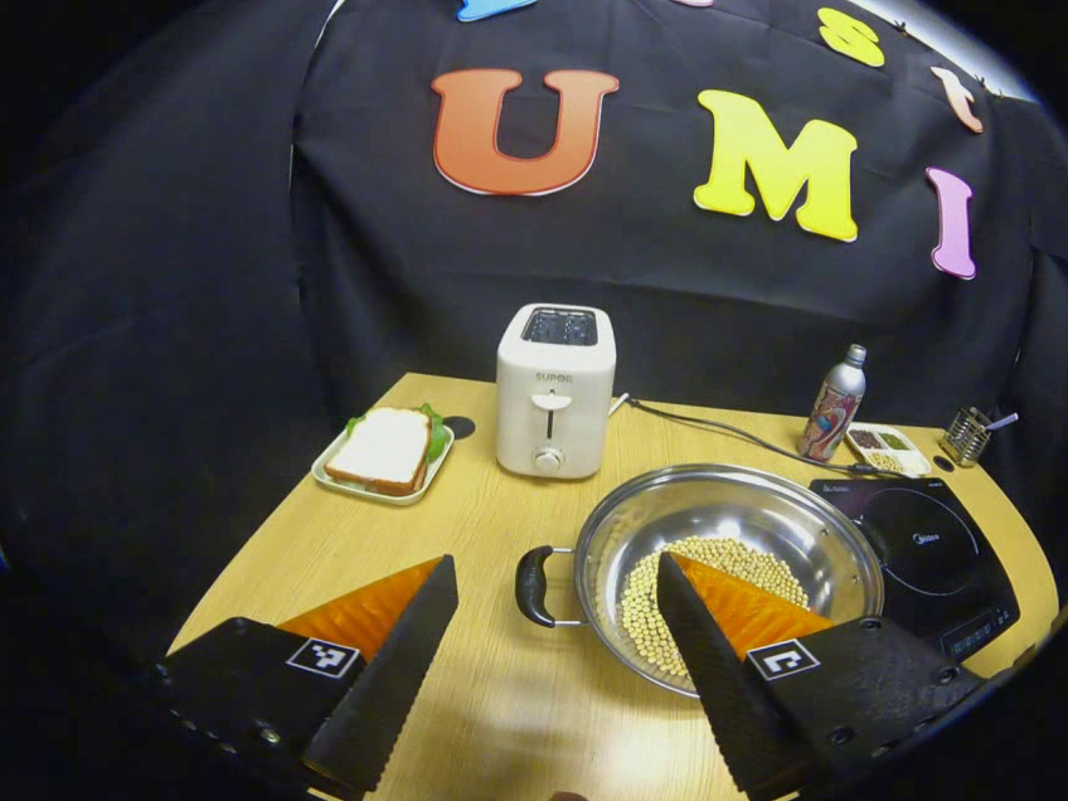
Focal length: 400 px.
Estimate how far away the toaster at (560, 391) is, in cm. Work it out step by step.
True size ≈ 11.1 cm
Edges: (498, 387), (612, 395)
Size in the image = √((612 − 498)² + (395 − 387)²) = 114 px
Depth = focal length × true size / size in the image = 400 × 11.1 / 114 = 38.9 cm
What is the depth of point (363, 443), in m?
0.39
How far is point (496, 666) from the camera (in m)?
0.22
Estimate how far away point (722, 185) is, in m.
0.56
